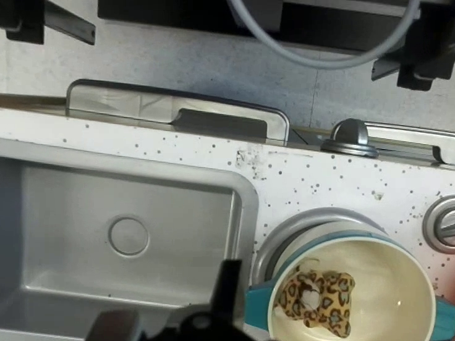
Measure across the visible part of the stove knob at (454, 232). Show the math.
True span ≈ 5.3 cm
Edges: (454, 195), (454, 253)
Span in pixels = 253 − 195 = 58 px
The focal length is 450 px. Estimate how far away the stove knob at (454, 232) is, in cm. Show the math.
Depth = focal length × true span / span in pixels = 450 × 5.3 / 58 = 41.1 cm
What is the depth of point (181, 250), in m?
0.48
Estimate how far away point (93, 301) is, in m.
0.49
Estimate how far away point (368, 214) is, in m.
0.41
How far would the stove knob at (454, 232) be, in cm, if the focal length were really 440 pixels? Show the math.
Depth = focal length × true span / span in pixels = 440 × 5.3 / 58 = 40.2 cm
